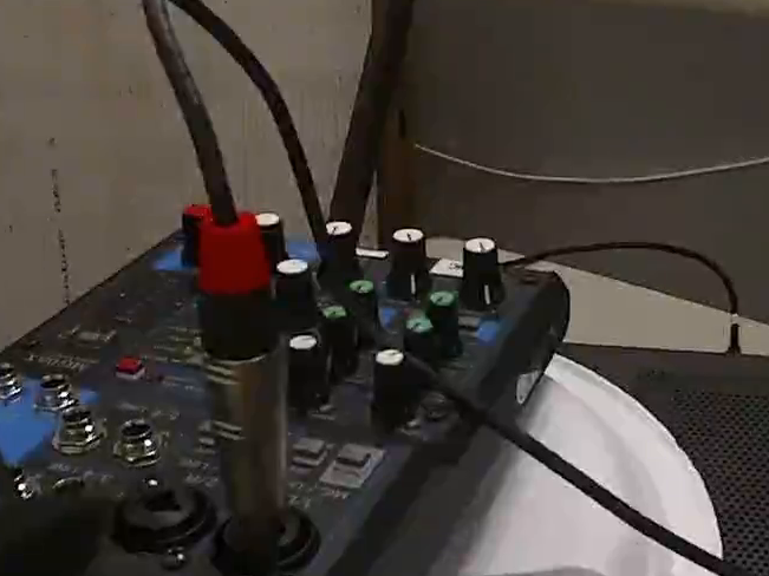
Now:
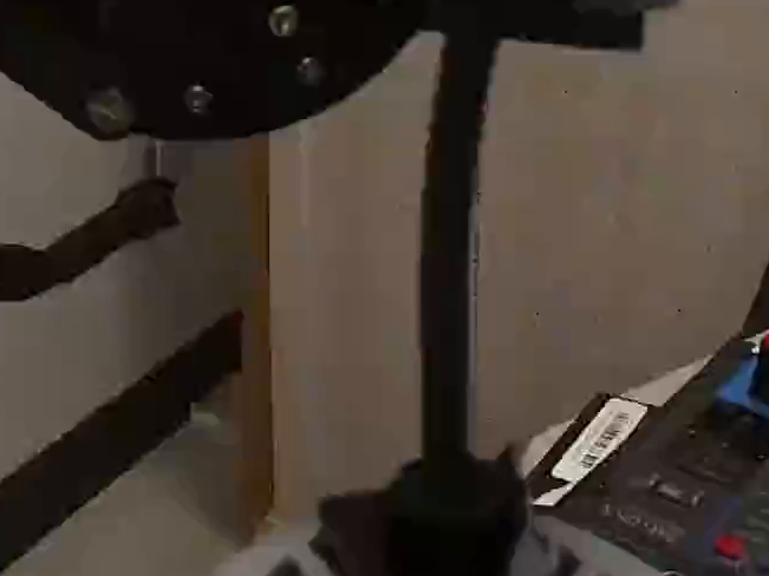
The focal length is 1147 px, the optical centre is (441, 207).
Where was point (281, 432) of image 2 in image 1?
out of view
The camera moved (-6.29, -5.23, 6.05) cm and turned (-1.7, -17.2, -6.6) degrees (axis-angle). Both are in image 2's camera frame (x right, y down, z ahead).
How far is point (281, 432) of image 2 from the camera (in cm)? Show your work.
Same point in image 1: out of view, so can't triangulate
Estimated depth ≈ 133.6 cm
